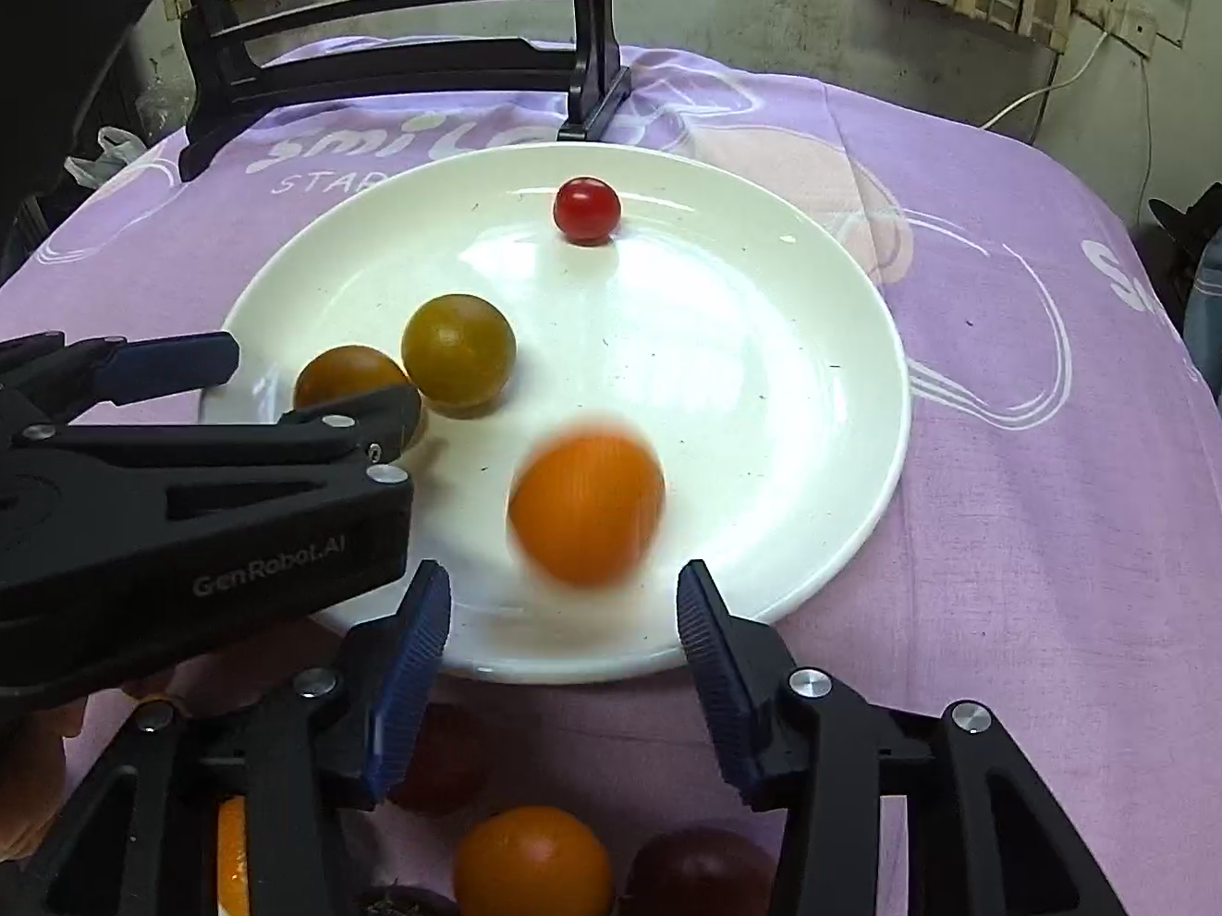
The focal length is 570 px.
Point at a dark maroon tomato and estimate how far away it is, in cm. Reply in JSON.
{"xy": [585, 211], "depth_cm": 24.2}
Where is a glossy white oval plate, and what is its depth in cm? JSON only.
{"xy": [724, 328], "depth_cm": 21.9}
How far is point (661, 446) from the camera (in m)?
0.188
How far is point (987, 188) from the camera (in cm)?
28.3
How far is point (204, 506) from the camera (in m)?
0.075
